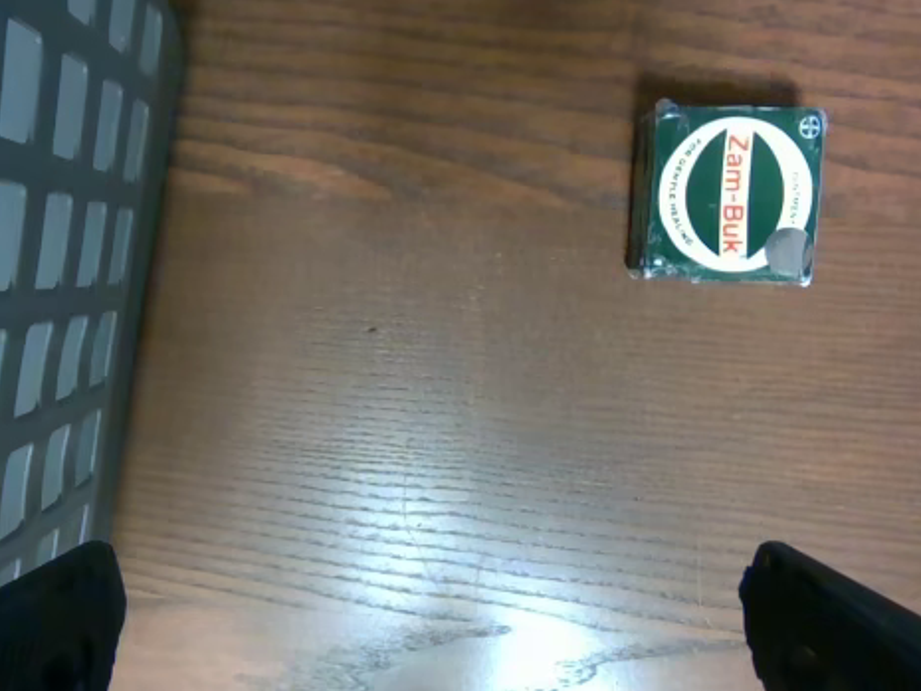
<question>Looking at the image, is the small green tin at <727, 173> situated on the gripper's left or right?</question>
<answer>right</answer>
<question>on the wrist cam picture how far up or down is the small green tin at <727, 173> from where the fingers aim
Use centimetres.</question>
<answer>up by 2.9 centimetres</answer>
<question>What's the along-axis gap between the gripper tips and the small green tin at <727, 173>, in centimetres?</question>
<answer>16.8 centimetres</answer>
